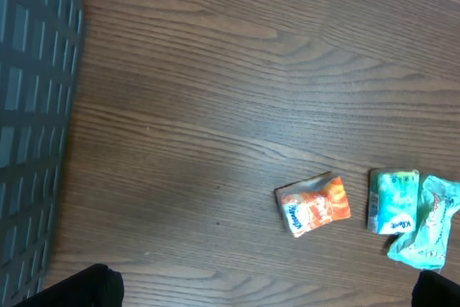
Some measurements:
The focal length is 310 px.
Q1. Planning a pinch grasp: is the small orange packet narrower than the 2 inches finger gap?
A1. no

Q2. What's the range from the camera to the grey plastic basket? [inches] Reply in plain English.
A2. About 7.3 inches.

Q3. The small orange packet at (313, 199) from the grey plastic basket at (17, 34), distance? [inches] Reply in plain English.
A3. They're about 10.9 inches apart.

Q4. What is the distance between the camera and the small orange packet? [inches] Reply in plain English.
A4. It's about 13.4 inches away.

